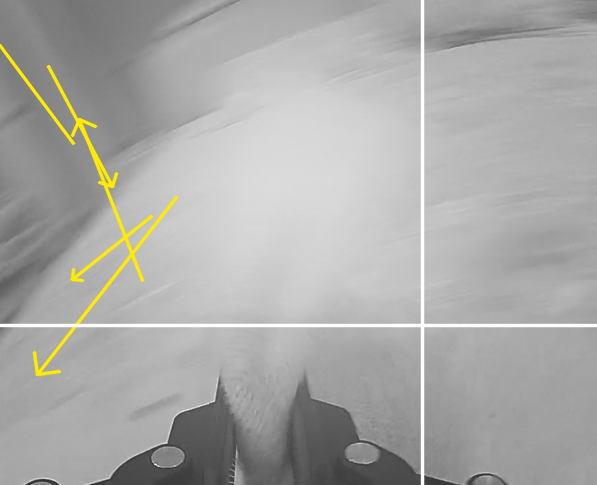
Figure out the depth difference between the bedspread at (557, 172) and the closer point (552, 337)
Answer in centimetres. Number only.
16
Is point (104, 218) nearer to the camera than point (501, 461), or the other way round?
point (501, 461)
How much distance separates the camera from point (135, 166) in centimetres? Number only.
134
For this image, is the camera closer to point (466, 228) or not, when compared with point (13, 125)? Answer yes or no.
Yes
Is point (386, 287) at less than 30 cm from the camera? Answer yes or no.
No
